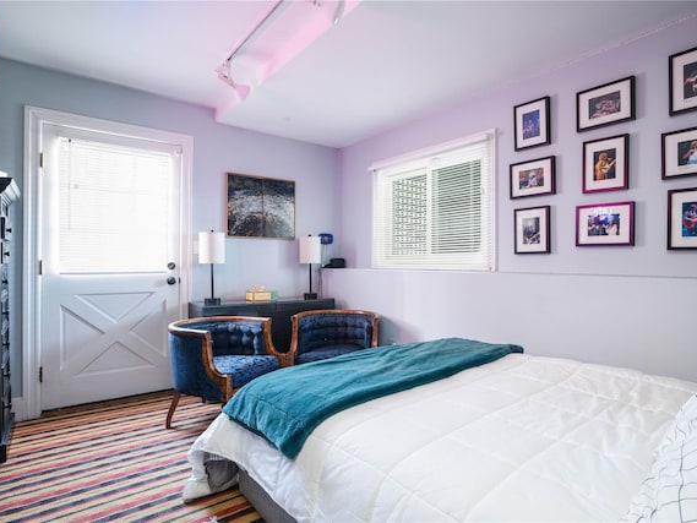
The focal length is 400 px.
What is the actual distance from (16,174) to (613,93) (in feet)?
13.6

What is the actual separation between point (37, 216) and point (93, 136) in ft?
2.53

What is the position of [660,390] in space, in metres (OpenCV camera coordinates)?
(1.26, 0.52, 1.57)

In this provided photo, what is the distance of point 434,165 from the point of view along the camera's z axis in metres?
3.69

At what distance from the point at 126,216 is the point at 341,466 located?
316 centimetres

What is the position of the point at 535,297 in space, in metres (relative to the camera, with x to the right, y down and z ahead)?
(1.28, 0.24, 2.70)

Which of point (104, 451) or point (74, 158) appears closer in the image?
point (104, 451)

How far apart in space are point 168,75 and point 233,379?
2.36 m

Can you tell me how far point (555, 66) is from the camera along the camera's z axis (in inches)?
107

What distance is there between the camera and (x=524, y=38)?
2.39 meters

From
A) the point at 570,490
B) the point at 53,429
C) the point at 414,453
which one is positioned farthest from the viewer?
the point at 53,429

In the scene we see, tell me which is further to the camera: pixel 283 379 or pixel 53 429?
pixel 53 429

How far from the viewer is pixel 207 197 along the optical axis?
12.6 feet

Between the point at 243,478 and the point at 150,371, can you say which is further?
the point at 150,371

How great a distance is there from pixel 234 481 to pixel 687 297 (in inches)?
100

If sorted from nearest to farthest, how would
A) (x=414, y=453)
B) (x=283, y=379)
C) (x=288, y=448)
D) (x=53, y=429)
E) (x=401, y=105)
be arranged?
1. (x=414, y=453)
2. (x=288, y=448)
3. (x=283, y=379)
4. (x=53, y=429)
5. (x=401, y=105)

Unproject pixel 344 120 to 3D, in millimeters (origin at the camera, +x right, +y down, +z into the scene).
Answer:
(-29, -1323, 3789)

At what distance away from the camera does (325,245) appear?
4.60 m

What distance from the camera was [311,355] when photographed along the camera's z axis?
3.29 m

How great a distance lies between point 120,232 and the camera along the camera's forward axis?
3497 mm

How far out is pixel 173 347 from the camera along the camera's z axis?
112 inches

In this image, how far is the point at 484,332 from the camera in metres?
3.00

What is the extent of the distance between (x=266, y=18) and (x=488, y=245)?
2.22 meters
